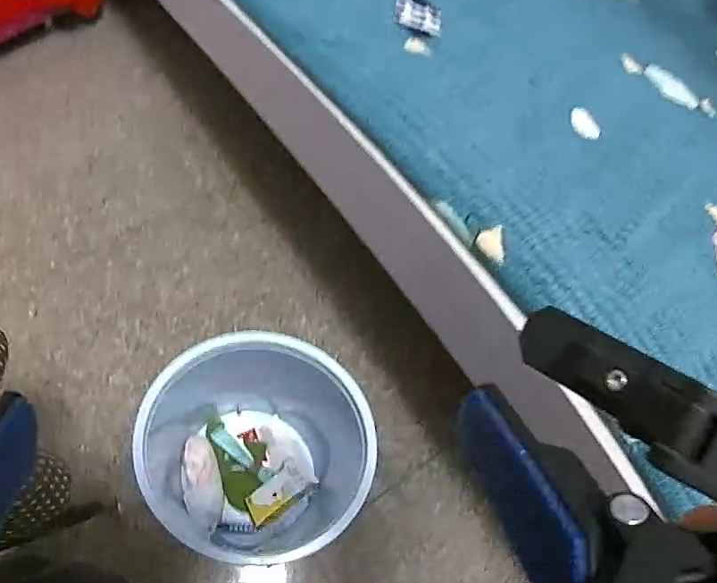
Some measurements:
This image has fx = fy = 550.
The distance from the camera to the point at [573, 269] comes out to 50cm.
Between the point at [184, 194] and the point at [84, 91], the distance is 37cm.
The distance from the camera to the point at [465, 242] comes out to 51cm.
